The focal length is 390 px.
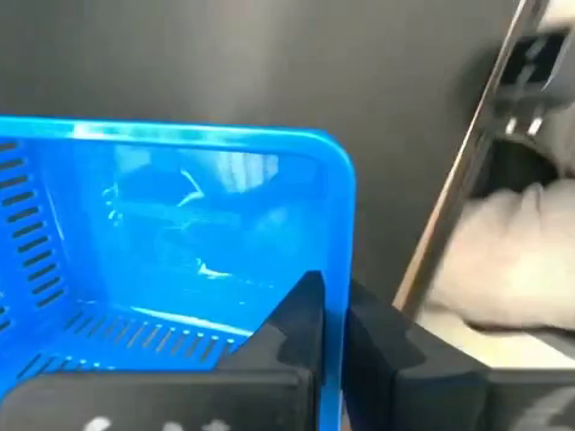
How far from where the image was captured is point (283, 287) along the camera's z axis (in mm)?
169

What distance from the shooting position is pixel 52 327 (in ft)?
0.602

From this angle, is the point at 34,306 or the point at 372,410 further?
the point at 34,306

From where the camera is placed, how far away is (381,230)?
0.966 feet

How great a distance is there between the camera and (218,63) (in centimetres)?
24.3

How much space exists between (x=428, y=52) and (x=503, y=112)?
0.233 feet

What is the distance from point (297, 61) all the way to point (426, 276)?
191mm

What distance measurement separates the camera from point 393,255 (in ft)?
0.989

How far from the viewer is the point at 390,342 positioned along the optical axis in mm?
66

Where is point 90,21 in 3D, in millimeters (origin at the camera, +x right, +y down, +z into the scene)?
(-111, -110, 223)

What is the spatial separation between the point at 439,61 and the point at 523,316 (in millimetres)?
242

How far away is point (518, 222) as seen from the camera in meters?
0.349

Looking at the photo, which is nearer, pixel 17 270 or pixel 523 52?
pixel 17 270

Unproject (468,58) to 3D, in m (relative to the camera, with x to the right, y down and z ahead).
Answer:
(0.131, -0.113, 0.282)

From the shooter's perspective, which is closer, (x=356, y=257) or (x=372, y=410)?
(x=372, y=410)

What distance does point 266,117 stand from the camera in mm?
257

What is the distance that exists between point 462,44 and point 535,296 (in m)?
0.232

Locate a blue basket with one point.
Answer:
(118, 251)
